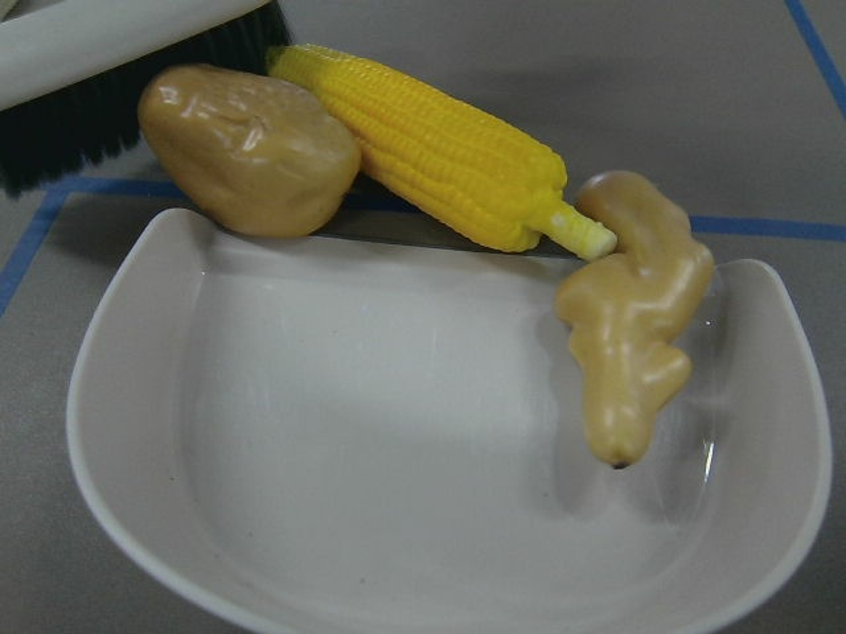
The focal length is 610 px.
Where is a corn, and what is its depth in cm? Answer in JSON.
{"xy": [444, 155], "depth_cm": 23.9}
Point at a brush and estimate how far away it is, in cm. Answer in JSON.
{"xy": [81, 60], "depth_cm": 20.9}
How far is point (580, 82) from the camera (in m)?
0.341
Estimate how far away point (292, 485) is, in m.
0.209
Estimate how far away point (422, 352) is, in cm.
23.8
